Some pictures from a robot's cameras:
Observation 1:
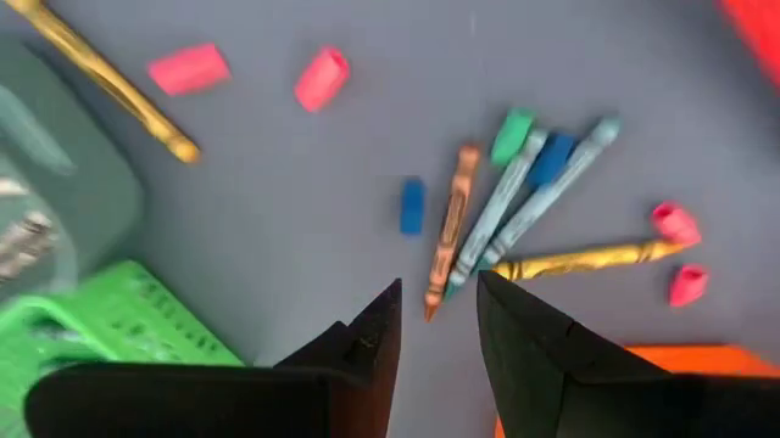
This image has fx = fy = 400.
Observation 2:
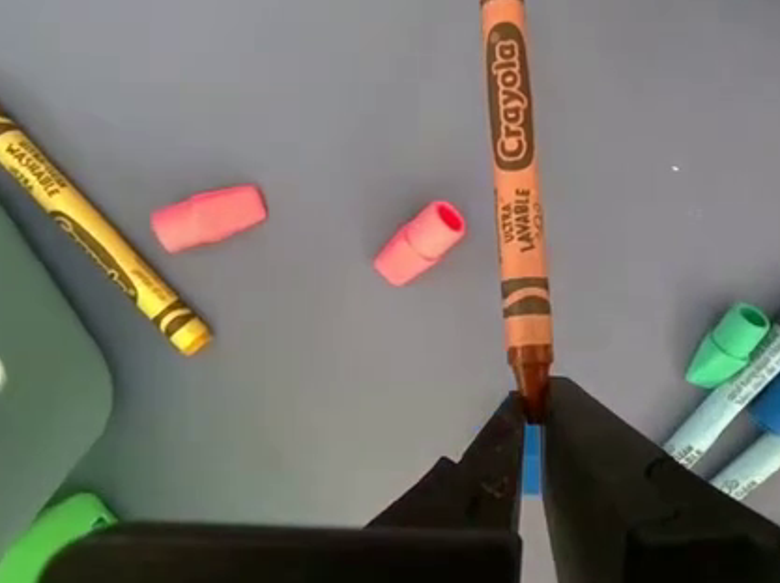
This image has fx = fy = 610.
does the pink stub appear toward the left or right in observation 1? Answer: left
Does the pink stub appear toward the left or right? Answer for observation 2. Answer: left
